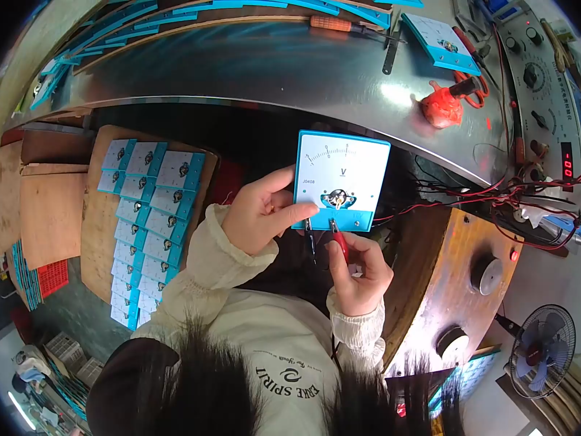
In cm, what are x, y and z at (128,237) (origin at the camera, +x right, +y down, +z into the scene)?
(-44.2, 4.8, 48.9)

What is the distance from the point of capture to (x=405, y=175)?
99.9cm

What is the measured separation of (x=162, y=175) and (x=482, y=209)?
1422mm

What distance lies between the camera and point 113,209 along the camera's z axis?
0.53 m

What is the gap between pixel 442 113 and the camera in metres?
0.20

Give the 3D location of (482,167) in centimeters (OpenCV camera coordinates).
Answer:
(28.7, -8.1, 23.6)

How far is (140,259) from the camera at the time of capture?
0.51 metres

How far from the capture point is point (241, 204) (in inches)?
8.99

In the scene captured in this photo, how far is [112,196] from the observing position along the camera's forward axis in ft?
1.71

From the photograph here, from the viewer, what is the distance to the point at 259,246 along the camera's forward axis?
0.23m

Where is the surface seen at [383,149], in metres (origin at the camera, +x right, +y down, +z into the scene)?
(0.097, -0.073, 0.213)

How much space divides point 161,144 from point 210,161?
0.15 metres

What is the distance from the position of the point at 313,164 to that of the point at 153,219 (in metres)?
0.46

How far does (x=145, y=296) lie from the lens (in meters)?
0.51

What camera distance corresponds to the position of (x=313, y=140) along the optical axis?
0.685 feet
